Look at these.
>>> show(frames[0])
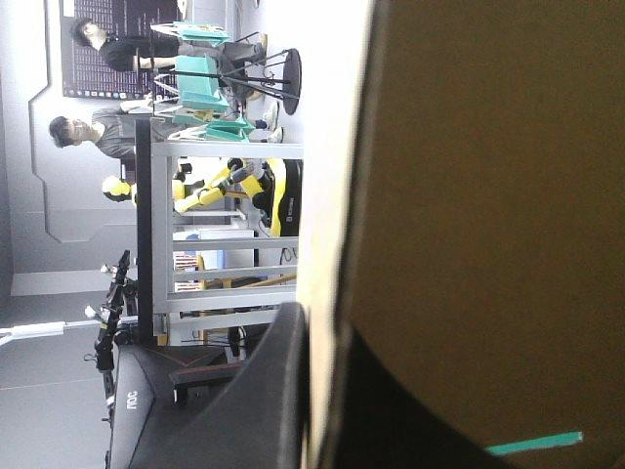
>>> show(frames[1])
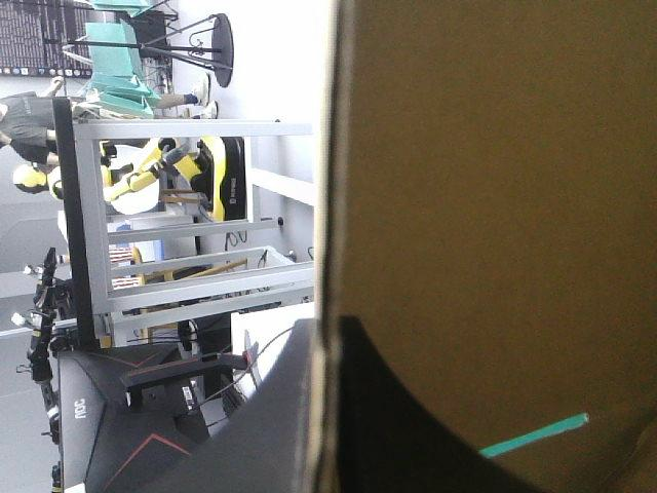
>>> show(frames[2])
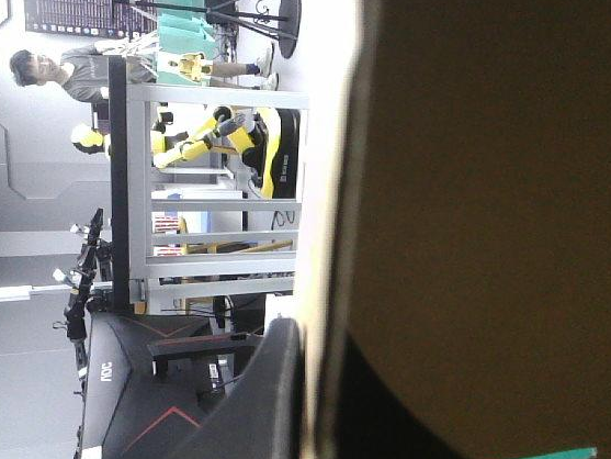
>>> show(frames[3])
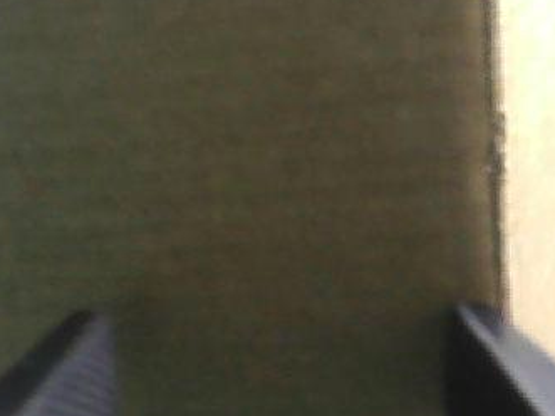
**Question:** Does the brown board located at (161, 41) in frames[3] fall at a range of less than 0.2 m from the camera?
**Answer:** yes

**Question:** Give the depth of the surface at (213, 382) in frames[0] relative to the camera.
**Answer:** about 1.67 m

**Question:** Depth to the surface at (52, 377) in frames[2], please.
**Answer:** about 3.51 m

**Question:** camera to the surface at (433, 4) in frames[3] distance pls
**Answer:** about 0.10 m

